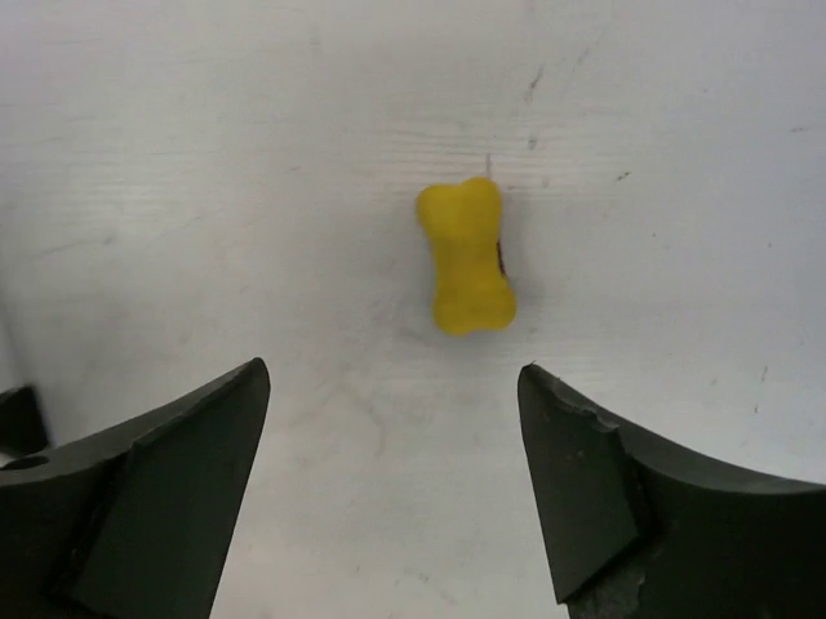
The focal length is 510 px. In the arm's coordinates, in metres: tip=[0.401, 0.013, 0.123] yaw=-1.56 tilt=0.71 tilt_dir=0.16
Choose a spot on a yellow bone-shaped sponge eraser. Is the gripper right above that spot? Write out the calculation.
Yellow bone-shaped sponge eraser: at (460, 216)
Where the gripper would land: (428, 308)
Error right in the picture ≈ 0.016 m
Error up in the picture ≈ 0.047 m
Picture right, in the arm's axes = (cos(yaw), sin(yaw)) = (cos(-1.56), sin(-1.56)) = (0.011, -1.000)
Picture up, in the arm's axes = (-sin(yaw), cos(yaw)) = (1.000, 0.011)
Move = error right × picture right + error up × picture up = 0.016 × (0.011, -1.000) + 0.047 × (1.000, 0.011) = (0.047, -0.015) m
New position = tip + move = (0.401, 0.013) + (0.047, -0.015) = (0.448, -0.002) m
Length of the move = √(0.047² + (-0.015)²) = 0.049 m
Lined up (within 0.02 m)? 0.049 ≥ 0.02, so no
